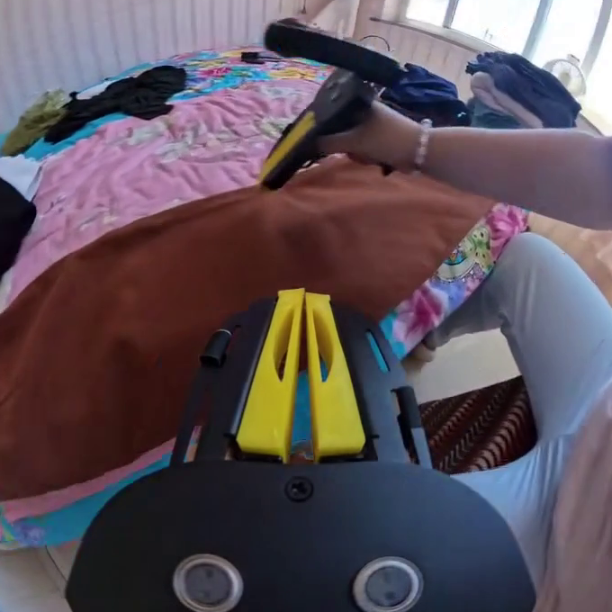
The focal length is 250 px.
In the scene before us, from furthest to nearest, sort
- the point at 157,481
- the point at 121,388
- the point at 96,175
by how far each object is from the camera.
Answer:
the point at 96,175, the point at 121,388, the point at 157,481

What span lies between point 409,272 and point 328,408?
278 millimetres

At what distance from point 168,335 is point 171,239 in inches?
4.90

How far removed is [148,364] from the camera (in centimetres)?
21.3

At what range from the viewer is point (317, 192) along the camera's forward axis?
0.353 meters

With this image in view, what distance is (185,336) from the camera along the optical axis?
233 mm

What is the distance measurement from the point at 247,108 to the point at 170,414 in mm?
685

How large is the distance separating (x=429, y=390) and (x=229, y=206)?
0.823m

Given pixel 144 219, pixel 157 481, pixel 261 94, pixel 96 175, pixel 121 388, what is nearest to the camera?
pixel 157 481

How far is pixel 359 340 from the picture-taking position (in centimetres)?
9.4

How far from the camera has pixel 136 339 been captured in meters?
0.218

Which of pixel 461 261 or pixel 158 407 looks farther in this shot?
pixel 461 261

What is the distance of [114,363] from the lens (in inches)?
7.90

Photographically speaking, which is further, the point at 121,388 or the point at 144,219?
the point at 144,219

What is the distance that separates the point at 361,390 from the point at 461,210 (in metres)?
0.436

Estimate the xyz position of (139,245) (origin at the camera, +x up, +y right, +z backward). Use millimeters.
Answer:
(72, -208, -269)

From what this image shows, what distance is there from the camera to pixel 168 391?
21.1 centimetres

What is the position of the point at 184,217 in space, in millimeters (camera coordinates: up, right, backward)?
(115, -161, -301)

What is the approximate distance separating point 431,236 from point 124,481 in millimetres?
500

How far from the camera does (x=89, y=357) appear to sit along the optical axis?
0.194m

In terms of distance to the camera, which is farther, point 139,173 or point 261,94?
point 261,94

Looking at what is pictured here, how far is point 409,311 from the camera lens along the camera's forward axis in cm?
33.3

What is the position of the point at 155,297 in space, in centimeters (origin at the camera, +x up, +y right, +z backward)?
(0.7, -16.1, -24.3)
